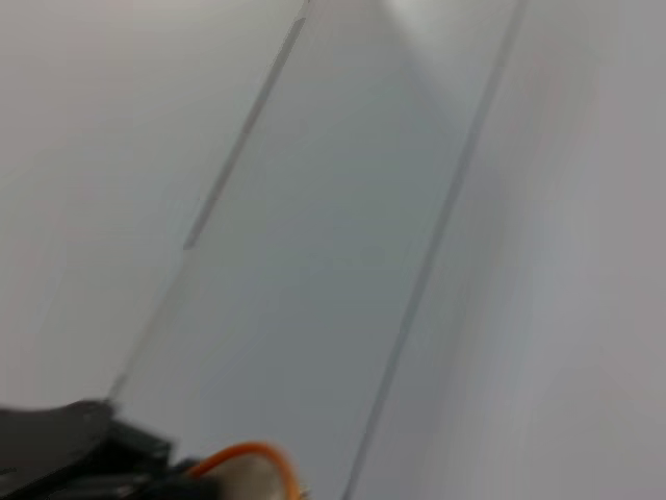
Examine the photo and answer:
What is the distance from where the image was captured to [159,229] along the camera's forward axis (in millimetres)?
760

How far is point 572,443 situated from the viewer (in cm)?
64.3

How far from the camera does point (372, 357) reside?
776mm

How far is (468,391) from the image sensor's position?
0.730 m

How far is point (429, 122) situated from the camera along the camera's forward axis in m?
0.861

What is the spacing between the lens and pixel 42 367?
2.255ft

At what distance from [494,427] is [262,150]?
0.428 meters

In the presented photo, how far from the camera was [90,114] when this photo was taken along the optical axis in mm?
742

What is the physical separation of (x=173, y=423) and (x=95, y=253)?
21.3 cm

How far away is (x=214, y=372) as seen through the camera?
722 millimetres

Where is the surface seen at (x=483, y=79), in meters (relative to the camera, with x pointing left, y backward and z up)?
(-0.204, -0.903, 0.245)

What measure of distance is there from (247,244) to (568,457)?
42.4 centimetres

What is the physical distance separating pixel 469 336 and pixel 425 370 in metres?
0.068

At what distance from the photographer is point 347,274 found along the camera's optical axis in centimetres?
78.7

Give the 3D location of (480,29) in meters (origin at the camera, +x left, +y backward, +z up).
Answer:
(-0.201, -0.910, 0.318)

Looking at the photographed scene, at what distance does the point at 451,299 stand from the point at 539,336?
0.402ft

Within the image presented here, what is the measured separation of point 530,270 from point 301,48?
16.03 inches

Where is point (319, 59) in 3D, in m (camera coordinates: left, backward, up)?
(0.026, -0.831, 0.252)
